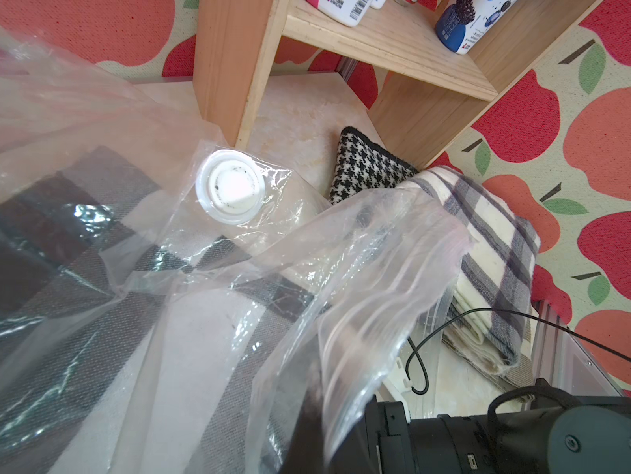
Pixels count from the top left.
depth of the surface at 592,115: 419 millimetres.
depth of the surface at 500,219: 471 millimetres.
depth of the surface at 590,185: 459 millimetres.
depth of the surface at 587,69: 404 millimetres.
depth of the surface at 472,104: 423 millimetres.
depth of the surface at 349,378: 85 millimetres.
